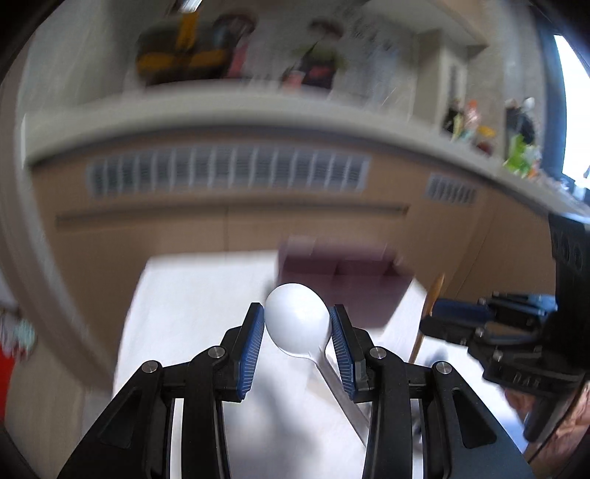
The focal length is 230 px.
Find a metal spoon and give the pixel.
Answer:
(297, 318)

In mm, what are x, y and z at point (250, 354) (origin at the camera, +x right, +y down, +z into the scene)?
(-18, 43, 84)

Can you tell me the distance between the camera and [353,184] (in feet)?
1.497

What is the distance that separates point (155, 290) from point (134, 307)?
0.055 m

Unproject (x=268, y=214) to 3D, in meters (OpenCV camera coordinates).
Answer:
(-0.055, -0.069, 0.448)

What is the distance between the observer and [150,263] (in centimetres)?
40.5

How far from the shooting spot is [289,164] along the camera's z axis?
0.402m

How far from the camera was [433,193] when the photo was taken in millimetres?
527

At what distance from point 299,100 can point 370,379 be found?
389 mm

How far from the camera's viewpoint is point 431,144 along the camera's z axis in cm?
42.0

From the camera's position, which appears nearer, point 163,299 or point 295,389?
point 295,389

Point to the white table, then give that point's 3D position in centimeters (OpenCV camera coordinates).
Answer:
[192, 294], at (-17.7, 7.8, 35.4)

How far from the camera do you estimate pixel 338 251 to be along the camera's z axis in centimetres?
33.2

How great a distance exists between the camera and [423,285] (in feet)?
2.403

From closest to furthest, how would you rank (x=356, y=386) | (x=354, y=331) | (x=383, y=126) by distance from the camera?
(x=356, y=386)
(x=354, y=331)
(x=383, y=126)

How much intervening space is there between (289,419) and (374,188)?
46.4 cm

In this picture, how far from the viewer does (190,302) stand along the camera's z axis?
33.9 cm

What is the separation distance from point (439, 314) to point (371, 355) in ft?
0.399

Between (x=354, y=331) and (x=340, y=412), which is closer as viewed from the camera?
(x=354, y=331)

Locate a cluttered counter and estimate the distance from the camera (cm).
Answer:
(236, 107), 30.3 cm
